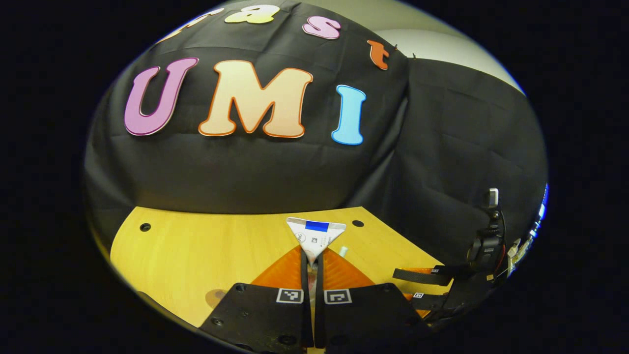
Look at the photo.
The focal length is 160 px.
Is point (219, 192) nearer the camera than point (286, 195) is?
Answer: yes
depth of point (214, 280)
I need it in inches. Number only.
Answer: 9.4
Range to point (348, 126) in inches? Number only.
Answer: 24.1
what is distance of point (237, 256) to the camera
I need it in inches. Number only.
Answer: 13.8
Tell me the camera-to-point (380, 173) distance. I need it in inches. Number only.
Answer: 31.2
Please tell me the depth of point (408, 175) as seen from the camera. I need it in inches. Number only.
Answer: 29.3
